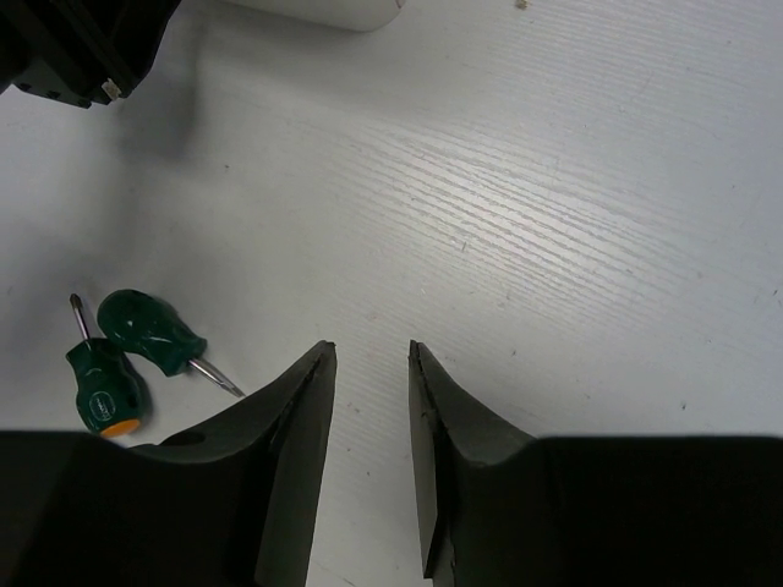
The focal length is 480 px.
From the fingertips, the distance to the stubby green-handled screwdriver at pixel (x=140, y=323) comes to 18 centimeters.
